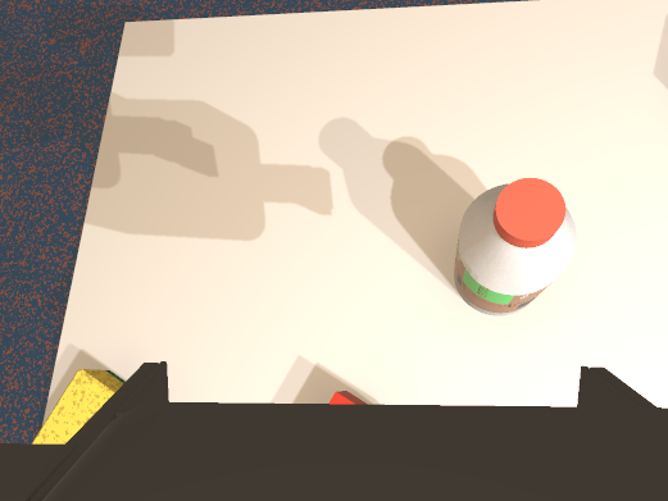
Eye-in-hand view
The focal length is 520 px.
The spot at pixel 421,260 is how far from the camera (cm)?
about 38.7 cm
The bottle located at 513,245 is how far from the camera (cm)?
about 24.8 cm
The spot at pixel 542,64 is how far from the camera (cm)?
about 40.8 cm
